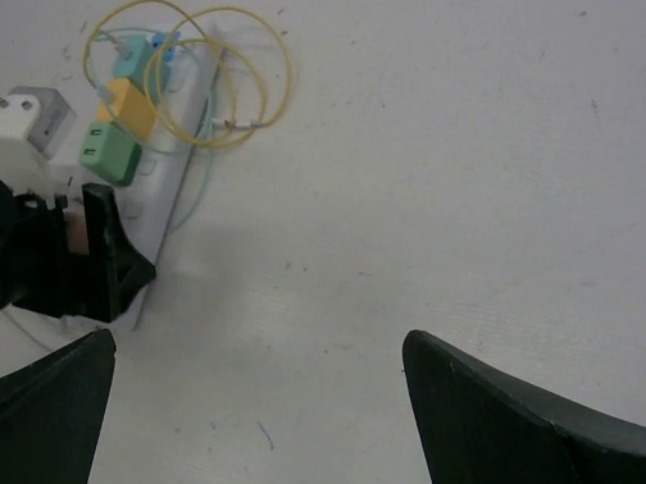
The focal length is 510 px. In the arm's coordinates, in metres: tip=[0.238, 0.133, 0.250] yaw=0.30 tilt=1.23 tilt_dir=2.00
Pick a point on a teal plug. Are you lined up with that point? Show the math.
Teal plug: pixel (137, 56)
Going straight down, the gripper lands at: (376, 407)
Gap right in the picture ≈ -0.171 m
Gap up in the picture ≈ 0.295 m
Picture right, in the arm's axes = (cos(yaw), sin(yaw)) = (cos(0.30), sin(0.30)) = (0.955, 0.296)
Picture up, in the arm's axes = (-sin(yaw), cos(yaw)) = (-0.296, 0.955)
Move = gap right · picture right + gap up · picture up = -0.171 · (0.955, 0.296) + 0.295 · (-0.296, 0.955) = (-0.251, 0.231) m
Target = tip + move = (0.238, 0.133) + (-0.251, 0.231) = (-0.013, 0.364) m
Distance to move = √((-0.251)² + 0.231²) = 0.341 m
Lined up (within 0.02 m)? 0.341 ≥ 0.02, so no
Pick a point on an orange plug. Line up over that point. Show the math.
Orange plug: pixel (128, 105)
Going straight down, the gripper lands at: (376, 407)
Gap right in the picture ≈ -0.171 m
Gap up in the picture ≈ 0.240 m
Picture right, in the arm's axes = (cos(yaw), sin(yaw)) = (cos(0.30), sin(0.30)) = (0.955, 0.296)
Picture up, in the arm's axes = (-sin(yaw), cos(yaw)) = (-0.296, 0.955)
Move = gap right · picture right + gap up · picture up = -0.171 · (0.955, 0.296) + 0.240 · (-0.296, 0.955) = (-0.234, 0.179) m
Target = tip + move = (0.238, 0.133) + (-0.234, 0.179) = (0.004, 0.312) m
Distance to move = √((-0.234)² + 0.179²) = 0.295 m
Lined up already (within 0.02 m)? 0.295 ≥ 0.02, so no
